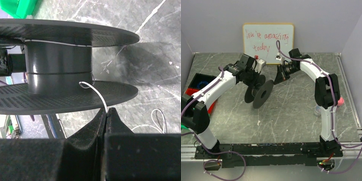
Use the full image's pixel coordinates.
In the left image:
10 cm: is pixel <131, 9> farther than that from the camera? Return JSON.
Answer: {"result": true}
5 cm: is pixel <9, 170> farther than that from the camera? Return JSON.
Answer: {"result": false}
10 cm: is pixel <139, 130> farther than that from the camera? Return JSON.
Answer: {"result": true}
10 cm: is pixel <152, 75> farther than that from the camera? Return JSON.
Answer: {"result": true}
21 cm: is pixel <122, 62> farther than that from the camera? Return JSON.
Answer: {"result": true}
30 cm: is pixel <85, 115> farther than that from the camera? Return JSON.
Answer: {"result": true}
